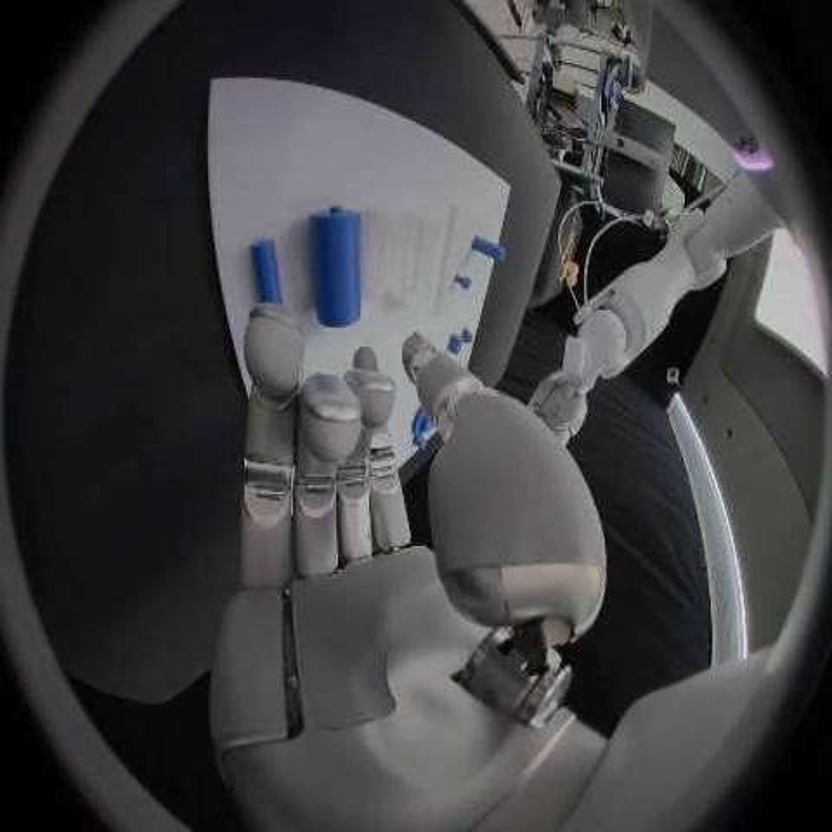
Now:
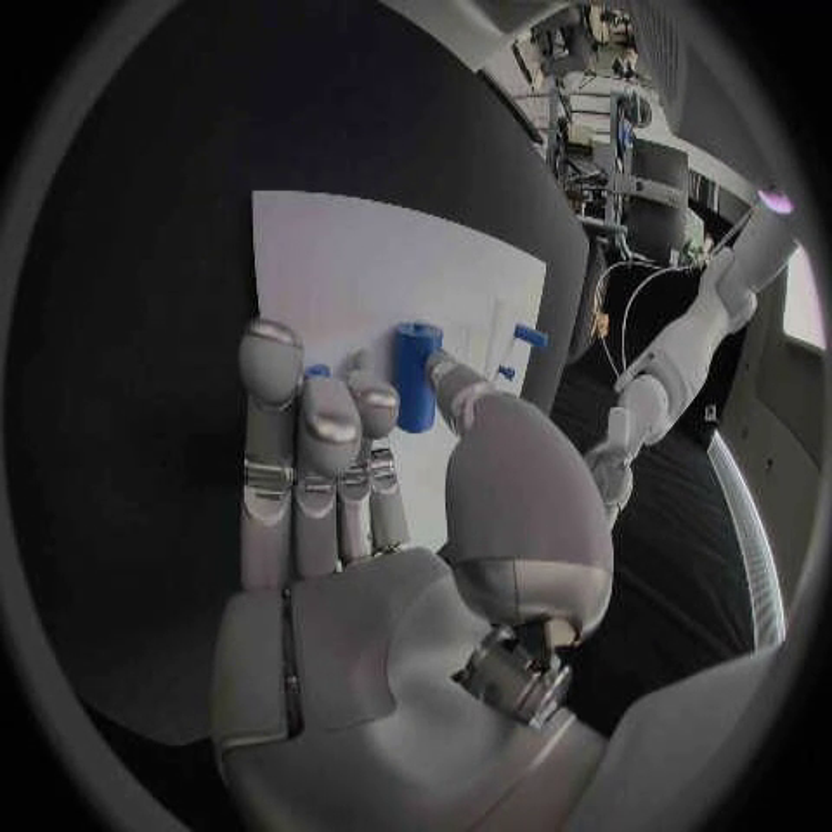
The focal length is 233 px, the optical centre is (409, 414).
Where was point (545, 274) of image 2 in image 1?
[508, 196]
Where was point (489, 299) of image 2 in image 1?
[446, 203]
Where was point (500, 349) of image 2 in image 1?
[456, 256]
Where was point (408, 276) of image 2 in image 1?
[360, 163]
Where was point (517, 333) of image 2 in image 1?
[475, 245]
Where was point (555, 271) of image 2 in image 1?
[519, 196]
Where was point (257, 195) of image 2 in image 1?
[216, 82]
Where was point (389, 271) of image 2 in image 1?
[341, 156]
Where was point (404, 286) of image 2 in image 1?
[356, 173]
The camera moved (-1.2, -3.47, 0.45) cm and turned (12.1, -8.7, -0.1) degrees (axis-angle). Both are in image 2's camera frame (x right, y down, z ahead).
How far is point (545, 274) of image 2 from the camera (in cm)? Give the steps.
Match in image 1: (508, 196)
Lens distortion: too large to triangulate
Depth by eye: about 31.6 cm
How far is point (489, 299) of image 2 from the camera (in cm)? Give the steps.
Match in image 1: (446, 203)
Lens distortion: too large to triangulate
Depth by eye: about 22.5 cm
